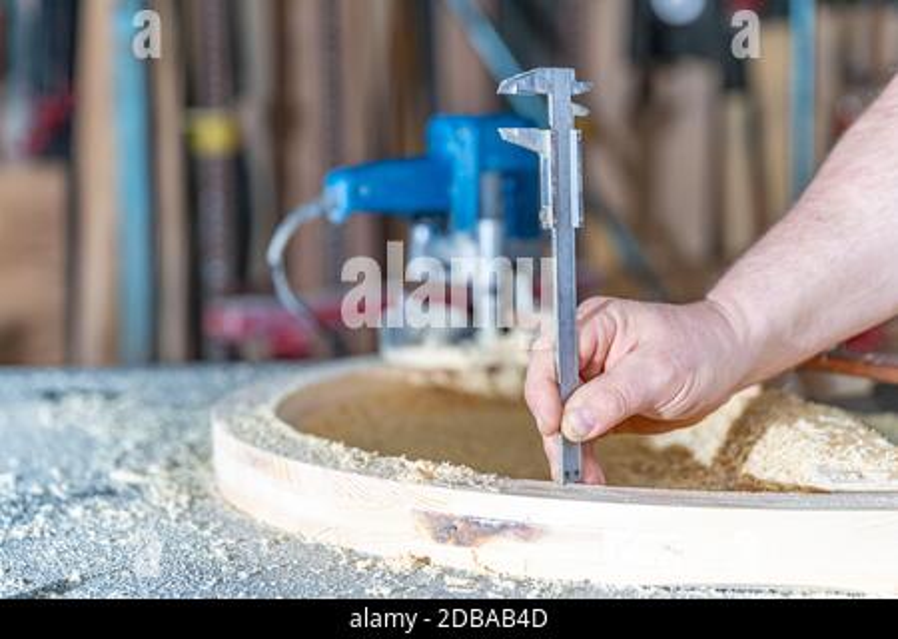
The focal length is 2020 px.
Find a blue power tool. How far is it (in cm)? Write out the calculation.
Location: (438, 208)
Endpoints: (270, 258), (537, 178)
Size in the image = sqrt((537 - 270)^2 + (258 - 178)^2) = 279 px
Physical size ≈ 22.2 cm
Depth = focal length * physical size / size in the image = 2020 * 22.2 / 279 = 160.7 cm
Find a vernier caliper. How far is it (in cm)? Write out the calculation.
Location: (559, 216)
Endpoints: (547, 68), (575, 480)
Size in the image = sqrt((575 - 547)^2 + (480 - 68)^2) = 413 px
Physical size ≈ 23.9 cm
Depth = focal length * physical size / size in the image = 2020 * 23.9 / 413 = 116.9 cm
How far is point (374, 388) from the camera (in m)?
1.645
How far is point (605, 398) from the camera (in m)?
1.186
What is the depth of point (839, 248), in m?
1.256
